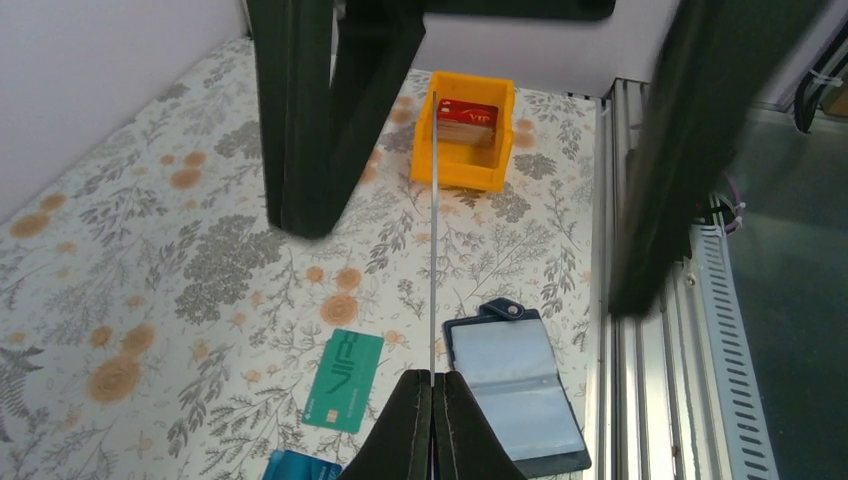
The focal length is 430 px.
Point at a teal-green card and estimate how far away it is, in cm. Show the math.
Position in the image: (334, 410)
Edge pixels: (329, 427), (356, 333)
Apparent span = sqrt((356 - 329)^2 + (427 - 333)^2) = 98 px
Actual span: about 9.2 cm
Distance from the camera = focal length * actual span / apparent span = 430 * 9.2 / 98 = 40.4 cm
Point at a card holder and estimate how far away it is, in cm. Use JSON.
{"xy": [499, 349], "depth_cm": 42.8}
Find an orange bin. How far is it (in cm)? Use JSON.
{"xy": [460, 172], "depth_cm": 55.6}
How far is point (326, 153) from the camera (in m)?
0.076
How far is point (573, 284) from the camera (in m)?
0.501
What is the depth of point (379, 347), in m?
0.442
